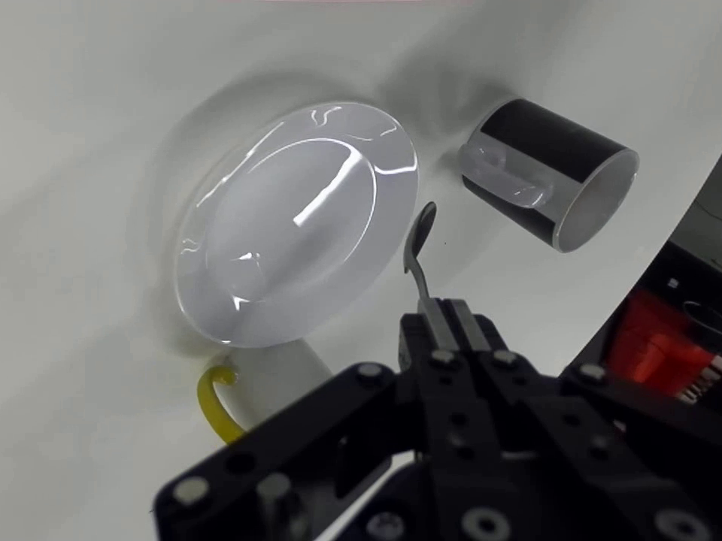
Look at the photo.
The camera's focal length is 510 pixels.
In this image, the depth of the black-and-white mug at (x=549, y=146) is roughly 14.9 inches.
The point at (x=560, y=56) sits 16.8 inches from the camera.
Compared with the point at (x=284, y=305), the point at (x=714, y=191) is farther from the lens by 78.2 inches.
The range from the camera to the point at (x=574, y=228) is 16.7 inches.
